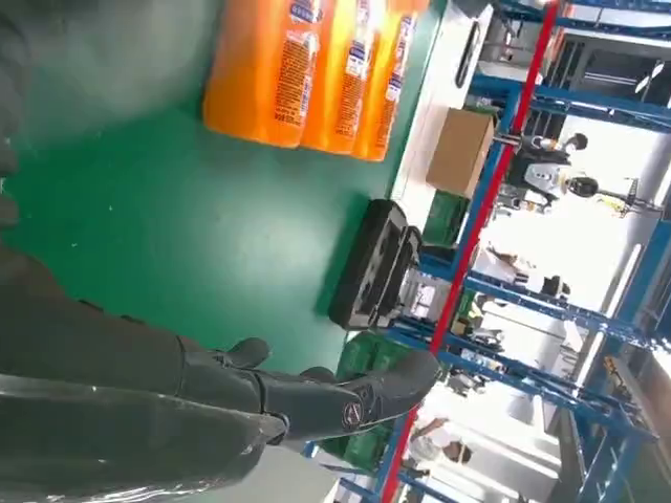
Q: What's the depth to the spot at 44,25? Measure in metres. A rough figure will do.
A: Around 0.24 m.
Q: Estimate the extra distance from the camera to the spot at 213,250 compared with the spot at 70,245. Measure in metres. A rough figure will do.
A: Roughly 0.17 m.
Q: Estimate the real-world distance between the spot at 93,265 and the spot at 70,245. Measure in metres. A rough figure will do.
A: Roughly 0.03 m.
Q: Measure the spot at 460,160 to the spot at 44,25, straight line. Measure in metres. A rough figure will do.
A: Roughly 1.15 m in a straight line.
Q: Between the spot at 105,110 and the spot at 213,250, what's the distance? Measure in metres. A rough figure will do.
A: Roughly 0.20 m in a straight line.
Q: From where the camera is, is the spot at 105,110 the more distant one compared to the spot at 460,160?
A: No
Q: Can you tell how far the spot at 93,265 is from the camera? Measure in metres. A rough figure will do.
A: Its depth is about 0.32 m.
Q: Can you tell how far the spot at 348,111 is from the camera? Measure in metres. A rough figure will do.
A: The spot at 348,111 sits about 0.46 m away.
